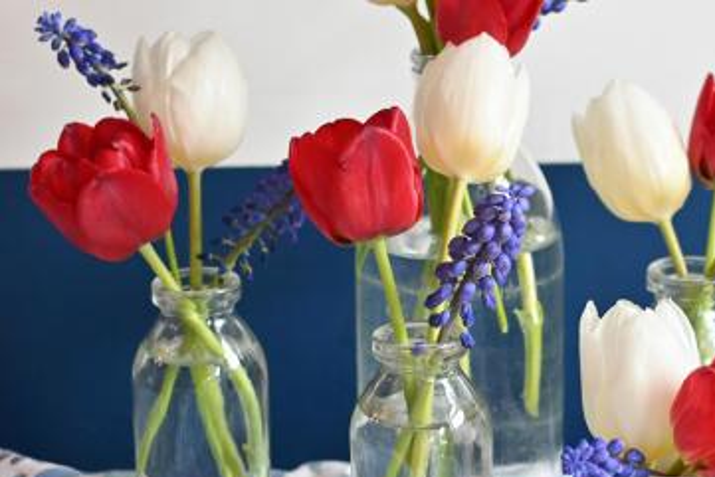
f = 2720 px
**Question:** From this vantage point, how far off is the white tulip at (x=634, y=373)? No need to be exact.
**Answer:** I'd say 3 ft.

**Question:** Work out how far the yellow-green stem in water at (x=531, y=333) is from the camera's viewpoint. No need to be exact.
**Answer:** The camera is 4 ft from the yellow-green stem in water at (x=531, y=333).

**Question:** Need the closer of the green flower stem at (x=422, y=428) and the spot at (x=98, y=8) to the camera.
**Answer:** The green flower stem at (x=422, y=428), it seems.

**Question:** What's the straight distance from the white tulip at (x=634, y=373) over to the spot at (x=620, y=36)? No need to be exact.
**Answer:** I get 1 ft.

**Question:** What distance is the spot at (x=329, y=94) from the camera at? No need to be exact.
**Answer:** That's 4 ft.

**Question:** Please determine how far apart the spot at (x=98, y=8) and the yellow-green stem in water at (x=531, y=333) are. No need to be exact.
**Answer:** Around 1 ft.

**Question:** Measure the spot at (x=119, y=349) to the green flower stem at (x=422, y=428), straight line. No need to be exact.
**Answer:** It's about 1 ft.

